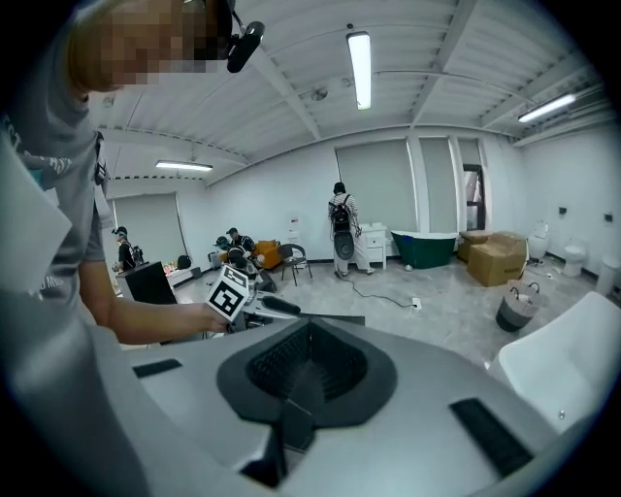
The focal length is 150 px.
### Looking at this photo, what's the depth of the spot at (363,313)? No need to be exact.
About 157 centimeters.

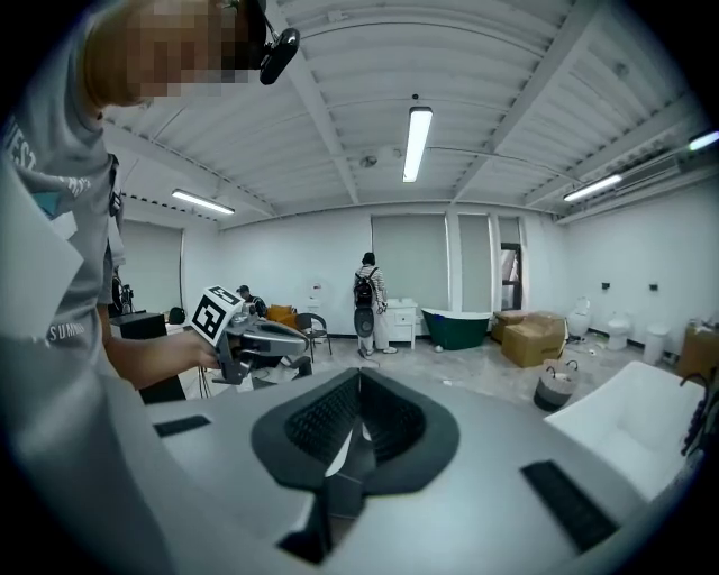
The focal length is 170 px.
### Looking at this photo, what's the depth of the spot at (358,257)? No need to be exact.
About 330 centimeters.

